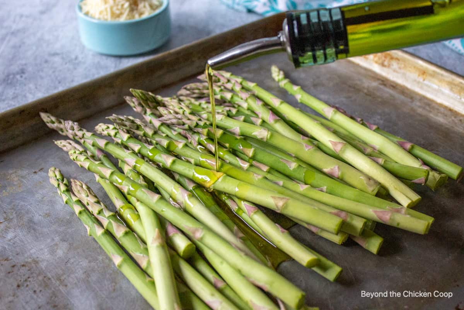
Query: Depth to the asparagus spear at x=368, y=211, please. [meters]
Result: 0.386 m
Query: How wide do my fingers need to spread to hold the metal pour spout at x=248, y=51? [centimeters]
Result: 0.9 cm
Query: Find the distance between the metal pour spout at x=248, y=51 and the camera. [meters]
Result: 0.372 m
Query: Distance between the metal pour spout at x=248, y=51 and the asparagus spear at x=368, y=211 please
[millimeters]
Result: 122 mm
